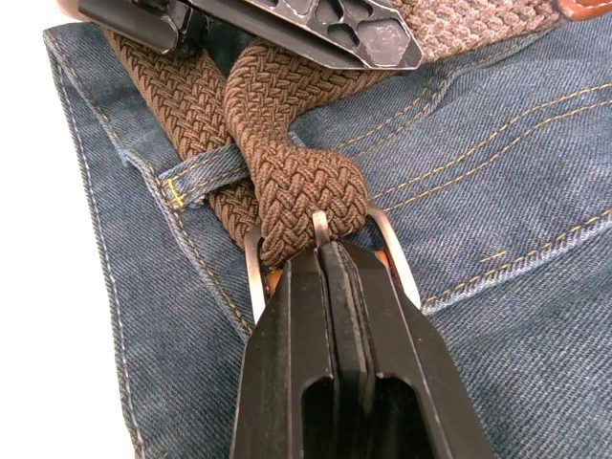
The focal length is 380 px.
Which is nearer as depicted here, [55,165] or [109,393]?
[109,393]

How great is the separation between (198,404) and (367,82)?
0.113m

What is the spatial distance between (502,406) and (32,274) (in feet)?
0.478

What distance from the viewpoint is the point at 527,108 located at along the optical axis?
0.117 metres

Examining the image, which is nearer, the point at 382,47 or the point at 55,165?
the point at 382,47

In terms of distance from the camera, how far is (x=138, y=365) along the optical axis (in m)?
0.102

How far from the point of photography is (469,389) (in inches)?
3.49

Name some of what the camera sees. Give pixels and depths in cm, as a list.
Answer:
- buckle [251,272]: 9.5 cm
- belt [296,172]: 9.7 cm

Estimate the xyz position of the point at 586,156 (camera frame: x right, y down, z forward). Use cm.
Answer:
(7.7, -1.9, 10.3)

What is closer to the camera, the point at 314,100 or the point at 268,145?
the point at 268,145

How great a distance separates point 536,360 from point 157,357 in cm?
9.6

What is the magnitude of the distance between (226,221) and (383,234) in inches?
1.86

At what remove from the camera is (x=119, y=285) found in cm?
11.6

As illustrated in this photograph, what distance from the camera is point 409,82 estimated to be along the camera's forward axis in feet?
0.451

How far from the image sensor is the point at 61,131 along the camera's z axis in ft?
0.523

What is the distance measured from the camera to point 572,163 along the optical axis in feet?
0.337

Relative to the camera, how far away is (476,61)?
5.33 inches

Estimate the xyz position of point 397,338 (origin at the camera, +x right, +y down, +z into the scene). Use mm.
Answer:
(15, 18, 62)
